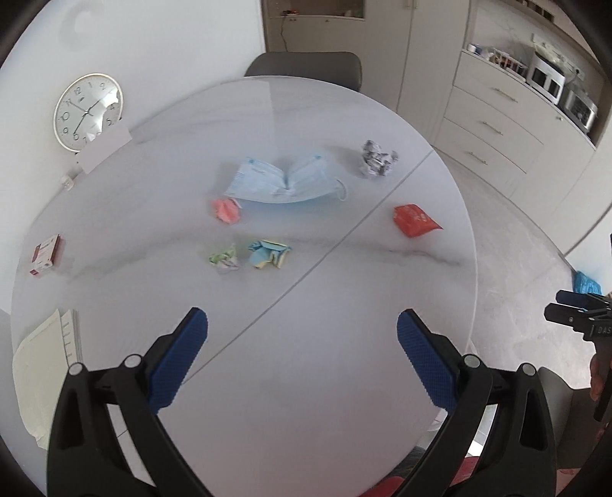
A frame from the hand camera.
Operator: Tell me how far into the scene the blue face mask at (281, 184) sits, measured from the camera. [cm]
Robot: 35.8 cm
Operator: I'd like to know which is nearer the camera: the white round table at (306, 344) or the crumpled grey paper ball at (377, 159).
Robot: the white round table
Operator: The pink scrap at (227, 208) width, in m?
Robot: 0.040 m
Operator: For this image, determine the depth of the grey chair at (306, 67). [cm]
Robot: 70.5 cm
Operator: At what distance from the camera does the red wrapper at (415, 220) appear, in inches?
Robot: 11.8 in
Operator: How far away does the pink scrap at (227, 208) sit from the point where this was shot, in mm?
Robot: 328 mm
